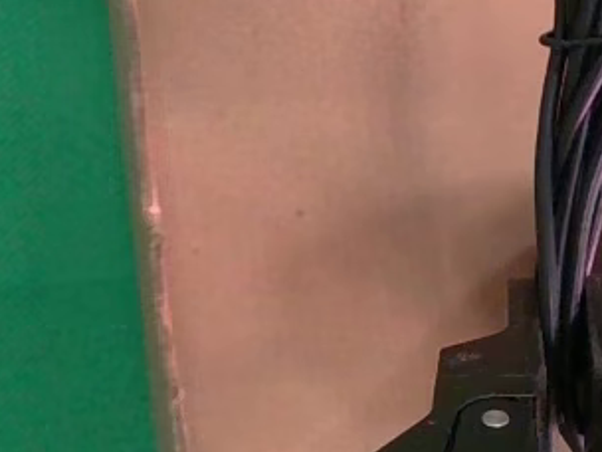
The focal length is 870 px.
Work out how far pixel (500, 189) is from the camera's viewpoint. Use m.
About 0.248 m from the camera.
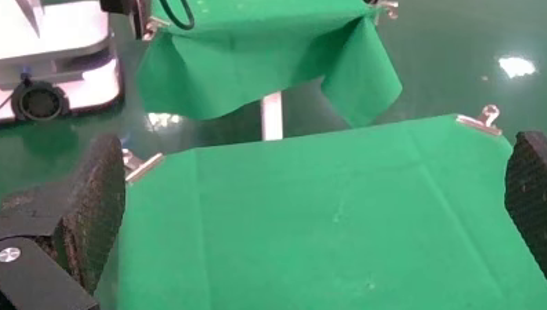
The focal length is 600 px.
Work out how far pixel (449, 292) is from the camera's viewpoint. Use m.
About 0.681 m from the camera.
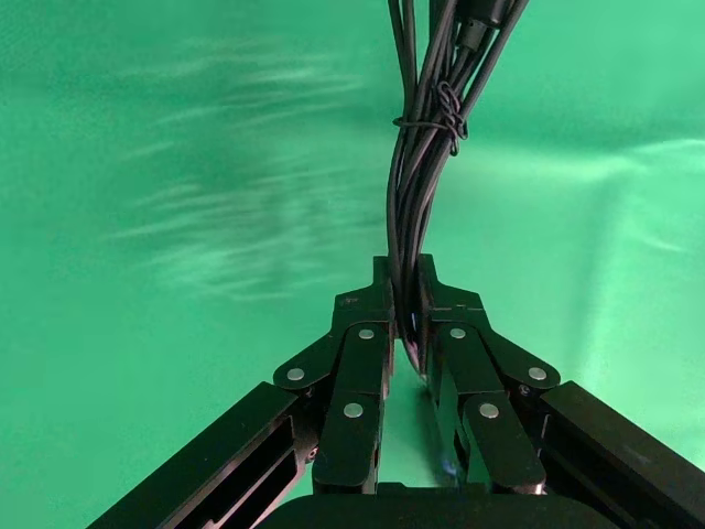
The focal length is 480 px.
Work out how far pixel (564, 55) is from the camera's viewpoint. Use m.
About 0.220 m from the camera.
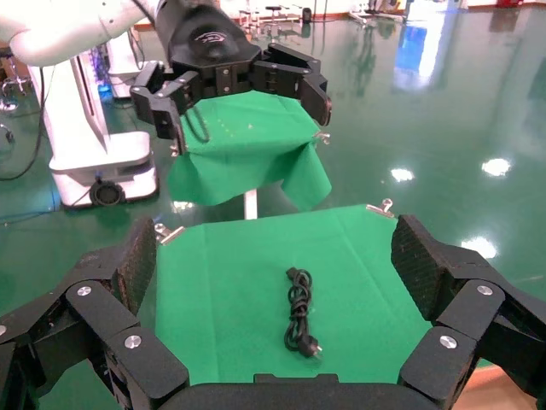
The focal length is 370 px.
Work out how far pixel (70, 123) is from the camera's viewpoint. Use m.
About 1.738 m from the camera.
